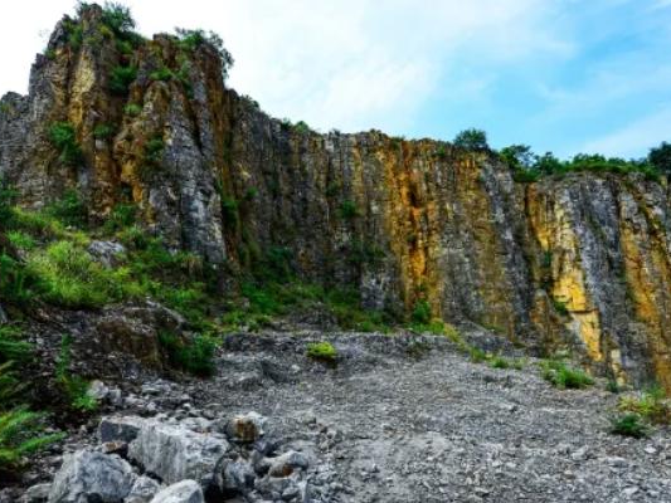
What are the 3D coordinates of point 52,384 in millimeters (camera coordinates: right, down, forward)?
(-3276, 1536, 5827)

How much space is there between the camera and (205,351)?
1027 centimetres

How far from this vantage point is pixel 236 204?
2271 cm

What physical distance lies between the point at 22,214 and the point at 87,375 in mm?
10884

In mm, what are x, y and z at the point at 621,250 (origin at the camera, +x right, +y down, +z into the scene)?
(17465, -37, 31993)

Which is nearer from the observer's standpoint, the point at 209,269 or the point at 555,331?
the point at 209,269

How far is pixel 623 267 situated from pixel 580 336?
6.26 m

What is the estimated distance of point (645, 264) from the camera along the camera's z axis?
104 ft

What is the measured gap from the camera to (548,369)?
16.4 meters

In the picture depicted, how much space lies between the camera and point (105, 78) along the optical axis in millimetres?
21867

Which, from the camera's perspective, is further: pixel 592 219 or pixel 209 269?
pixel 592 219

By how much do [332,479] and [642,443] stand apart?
5193 millimetres

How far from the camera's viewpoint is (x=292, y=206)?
28717 mm

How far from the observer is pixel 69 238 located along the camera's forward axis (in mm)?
15340

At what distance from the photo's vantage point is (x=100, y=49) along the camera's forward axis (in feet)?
73.2

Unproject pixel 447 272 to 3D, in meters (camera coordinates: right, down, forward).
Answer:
(6.26, 1.16, 28.94)

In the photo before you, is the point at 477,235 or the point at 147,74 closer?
the point at 147,74

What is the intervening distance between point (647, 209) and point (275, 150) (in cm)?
2422

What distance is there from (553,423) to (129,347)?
7.16 m

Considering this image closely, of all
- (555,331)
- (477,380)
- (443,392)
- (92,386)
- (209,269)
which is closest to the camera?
(92,386)

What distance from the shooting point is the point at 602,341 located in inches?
1125

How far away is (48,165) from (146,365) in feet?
51.8

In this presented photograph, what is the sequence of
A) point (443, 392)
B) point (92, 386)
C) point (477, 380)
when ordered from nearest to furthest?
point (92, 386) < point (443, 392) < point (477, 380)
